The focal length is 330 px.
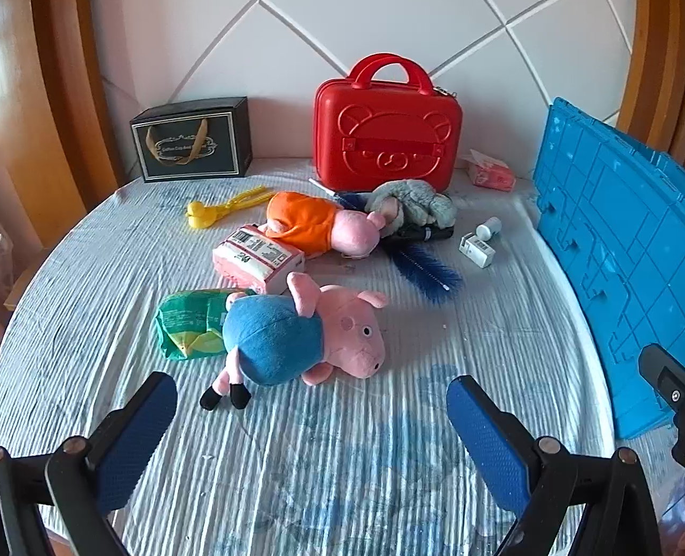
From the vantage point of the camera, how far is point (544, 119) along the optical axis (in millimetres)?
716

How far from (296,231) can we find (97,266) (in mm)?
391

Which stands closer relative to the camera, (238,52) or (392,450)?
(392,450)

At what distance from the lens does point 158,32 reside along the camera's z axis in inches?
20.89

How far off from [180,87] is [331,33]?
396 mm

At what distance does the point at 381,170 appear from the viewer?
62.6 cm

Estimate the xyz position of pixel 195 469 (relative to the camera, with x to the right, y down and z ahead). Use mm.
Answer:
(-153, 208, 281)

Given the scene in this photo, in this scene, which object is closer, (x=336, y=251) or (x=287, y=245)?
(x=287, y=245)

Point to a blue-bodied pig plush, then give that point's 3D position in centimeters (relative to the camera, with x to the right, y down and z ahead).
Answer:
(305, 335), at (-3.8, 5.9, 33.5)

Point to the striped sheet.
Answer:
(364, 454)

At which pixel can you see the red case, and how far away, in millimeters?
(388, 135), 576 millimeters

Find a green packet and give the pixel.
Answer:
[188, 327]

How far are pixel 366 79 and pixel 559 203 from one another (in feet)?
1.37

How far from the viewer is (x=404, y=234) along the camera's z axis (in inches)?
20.88

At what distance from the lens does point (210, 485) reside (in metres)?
0.27

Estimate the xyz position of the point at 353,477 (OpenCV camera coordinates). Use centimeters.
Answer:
(1.7, 20.8, 29.7)

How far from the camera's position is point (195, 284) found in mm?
473

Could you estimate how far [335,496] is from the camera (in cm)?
28.0

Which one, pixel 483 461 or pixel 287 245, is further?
pixel 287 245

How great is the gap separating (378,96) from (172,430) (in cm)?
61.1

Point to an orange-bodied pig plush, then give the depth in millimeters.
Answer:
[316,223], 475 millimeters

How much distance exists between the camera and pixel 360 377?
38.3 cm
